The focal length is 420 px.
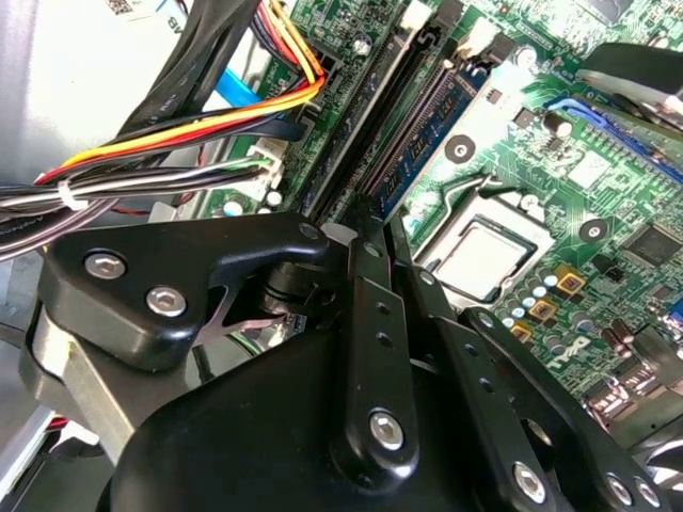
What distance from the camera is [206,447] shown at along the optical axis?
0.190ft

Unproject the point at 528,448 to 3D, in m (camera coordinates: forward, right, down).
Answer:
(0.074, 0.033, 0.035)

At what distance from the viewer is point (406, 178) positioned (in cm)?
15.7

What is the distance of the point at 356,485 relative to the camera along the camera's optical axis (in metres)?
0.062

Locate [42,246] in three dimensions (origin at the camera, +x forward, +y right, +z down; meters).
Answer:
(0.133, -0.095, -0.002)

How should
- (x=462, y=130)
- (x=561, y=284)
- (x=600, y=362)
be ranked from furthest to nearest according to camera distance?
1. (x=600, y=362)
2. (x=561, y=284)
3. (x=462, y=130)

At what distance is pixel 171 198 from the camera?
0.193m

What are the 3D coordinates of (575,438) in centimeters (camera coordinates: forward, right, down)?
(8.9, 5.0, 4.0)

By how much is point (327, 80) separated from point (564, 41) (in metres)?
0.084

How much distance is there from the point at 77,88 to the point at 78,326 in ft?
0.489

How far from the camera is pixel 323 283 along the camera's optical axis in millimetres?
115

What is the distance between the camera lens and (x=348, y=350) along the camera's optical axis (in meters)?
0.081

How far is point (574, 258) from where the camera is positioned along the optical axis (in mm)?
195

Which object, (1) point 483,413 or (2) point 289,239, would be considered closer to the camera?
(1) point 483,413

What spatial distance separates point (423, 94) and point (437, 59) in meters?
0.012

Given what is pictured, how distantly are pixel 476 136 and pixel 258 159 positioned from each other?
0.085 metres

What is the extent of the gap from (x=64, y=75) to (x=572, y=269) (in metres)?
0.239

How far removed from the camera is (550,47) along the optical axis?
14.8cm

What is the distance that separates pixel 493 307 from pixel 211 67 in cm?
16.3

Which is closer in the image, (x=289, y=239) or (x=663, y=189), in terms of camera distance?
(x=289, y=239)

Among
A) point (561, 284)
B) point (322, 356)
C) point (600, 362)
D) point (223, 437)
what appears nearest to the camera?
point (223, 437)

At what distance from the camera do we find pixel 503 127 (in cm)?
16.3
